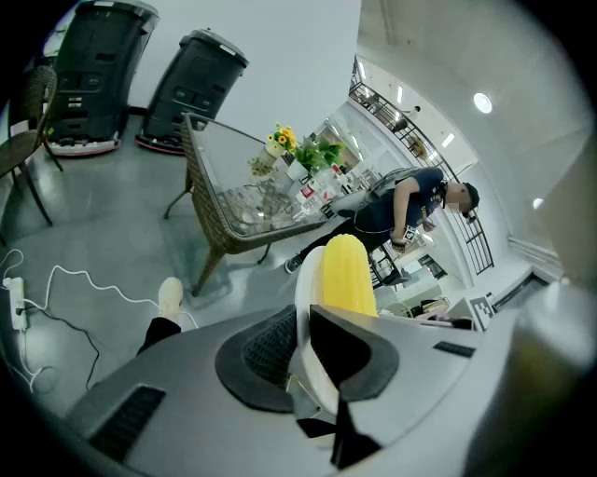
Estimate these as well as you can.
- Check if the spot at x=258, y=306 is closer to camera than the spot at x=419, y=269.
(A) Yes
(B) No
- (A)
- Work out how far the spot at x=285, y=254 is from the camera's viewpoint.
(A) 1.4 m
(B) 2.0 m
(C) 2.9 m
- (A)
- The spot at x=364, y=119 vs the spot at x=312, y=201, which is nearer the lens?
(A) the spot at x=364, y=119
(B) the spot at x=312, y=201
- (B)
